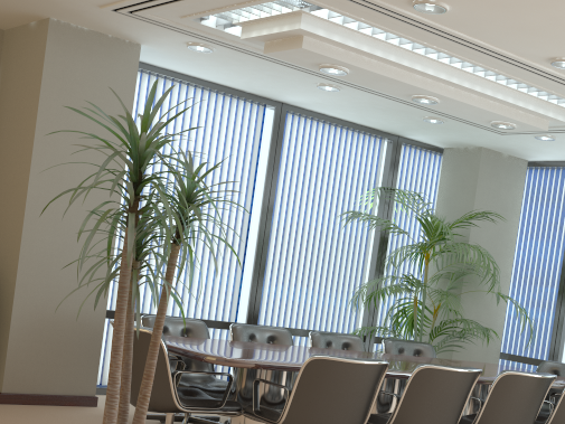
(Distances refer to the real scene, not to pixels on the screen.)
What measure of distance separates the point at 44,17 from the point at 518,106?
12.5ft

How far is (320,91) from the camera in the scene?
927cm

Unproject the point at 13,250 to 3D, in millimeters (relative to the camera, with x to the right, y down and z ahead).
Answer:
(-2117, 314, 8032)

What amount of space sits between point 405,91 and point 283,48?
1182 millimetres

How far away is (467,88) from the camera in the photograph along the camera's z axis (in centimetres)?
772

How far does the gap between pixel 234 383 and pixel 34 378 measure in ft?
6.23

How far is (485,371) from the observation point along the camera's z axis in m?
7.99

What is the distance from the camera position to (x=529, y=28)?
621cm

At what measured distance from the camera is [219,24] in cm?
745

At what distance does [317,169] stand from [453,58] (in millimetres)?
3396

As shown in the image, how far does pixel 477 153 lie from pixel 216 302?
3.42 meters

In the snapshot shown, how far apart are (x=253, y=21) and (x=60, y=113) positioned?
190 cm

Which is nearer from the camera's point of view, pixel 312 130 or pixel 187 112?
pixel 187 112

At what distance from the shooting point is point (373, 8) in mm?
6291

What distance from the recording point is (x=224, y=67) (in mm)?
8907

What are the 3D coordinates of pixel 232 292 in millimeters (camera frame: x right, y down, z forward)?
(-508, 819, 10048)

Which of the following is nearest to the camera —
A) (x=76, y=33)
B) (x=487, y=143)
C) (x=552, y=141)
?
(x=76, y=33)

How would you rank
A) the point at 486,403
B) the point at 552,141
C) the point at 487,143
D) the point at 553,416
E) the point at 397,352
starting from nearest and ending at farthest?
1. the point at 486,403
2. the point at 553,416
3. the point at 397,352
4. the point at 552,141
5. the point at 487,143

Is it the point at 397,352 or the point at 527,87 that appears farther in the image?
the point at 397,352

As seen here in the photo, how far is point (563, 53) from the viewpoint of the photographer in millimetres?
6637

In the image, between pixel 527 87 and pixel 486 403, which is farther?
pixel 527 87

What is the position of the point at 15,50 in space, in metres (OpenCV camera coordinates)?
(-2.19, -1.31, 8.56)

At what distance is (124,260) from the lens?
4.29 m
